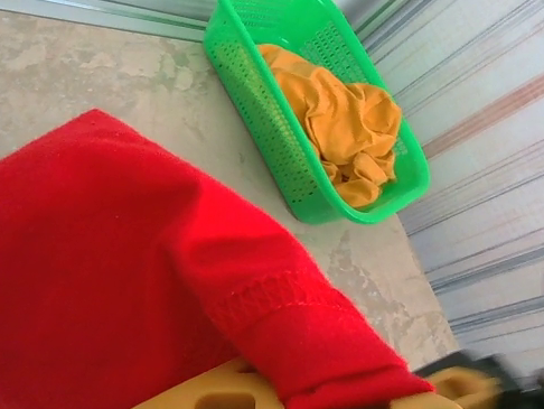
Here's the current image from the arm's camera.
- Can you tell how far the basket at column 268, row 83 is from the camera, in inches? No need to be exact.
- 19 in
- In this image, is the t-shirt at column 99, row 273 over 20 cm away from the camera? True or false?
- False
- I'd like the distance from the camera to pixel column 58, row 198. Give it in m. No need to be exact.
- 0.10 m
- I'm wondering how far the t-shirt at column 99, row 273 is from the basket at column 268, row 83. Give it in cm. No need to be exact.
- 42 cm
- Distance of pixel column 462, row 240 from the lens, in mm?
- 740 mm
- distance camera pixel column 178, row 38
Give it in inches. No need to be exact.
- 23 in
